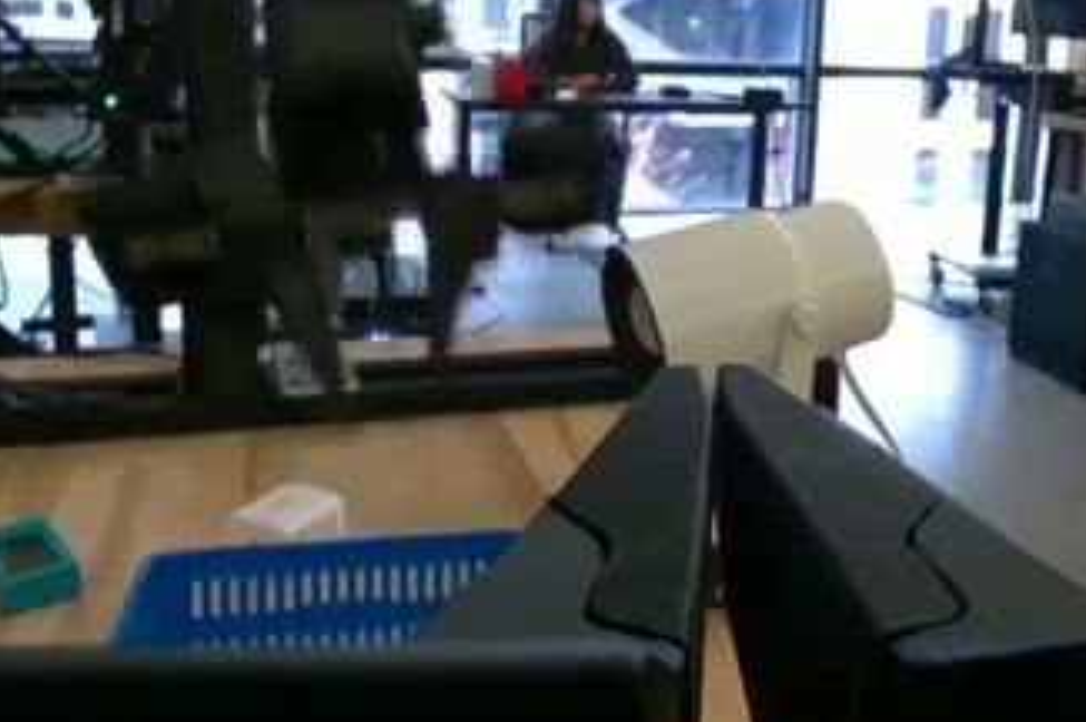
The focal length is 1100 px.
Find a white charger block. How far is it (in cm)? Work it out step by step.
Location: (292, 513)
Edge pixels: (235, 513), (342, 513)
Size in pixels = 342 - 235 = 107 px
True size ~ 5.1 cm
Distance from the camera = focal length * true size / size in pixels = 1100 * 5.1 / 107 = 52.4 cm
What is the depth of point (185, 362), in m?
0.70
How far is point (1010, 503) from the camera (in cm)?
255.5
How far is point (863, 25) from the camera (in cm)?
467.0
